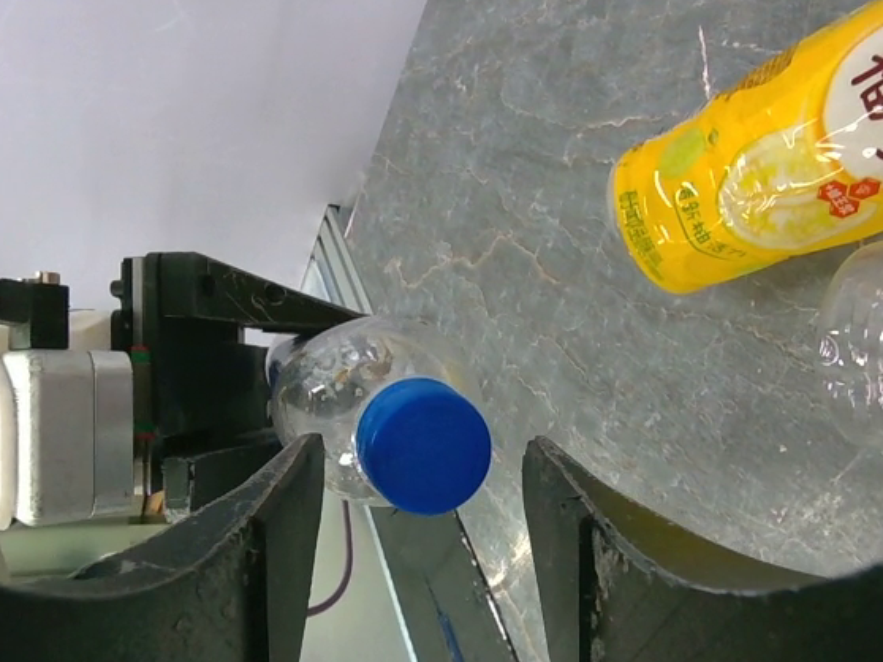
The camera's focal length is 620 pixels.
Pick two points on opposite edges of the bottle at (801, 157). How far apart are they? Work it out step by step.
Physical size ≈ 6.7 cm
Edges: (754, 72), (848, 241)
Apparent size = √((848 − 754)² + (241 − 72)²) = 193 px
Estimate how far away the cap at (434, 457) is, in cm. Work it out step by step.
Physical size ≈ 3.2 cm
Edges: (374, 396), (472, 495)
Apparent size = √((472 − 374)² + (495 − 396)²) = 139 px
Depth = focal length × physical size / apparent size = 620 × 3.2 / 139 = 14.3 cm
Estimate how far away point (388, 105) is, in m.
0.70
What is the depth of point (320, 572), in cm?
68.9
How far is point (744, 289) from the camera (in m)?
0.27
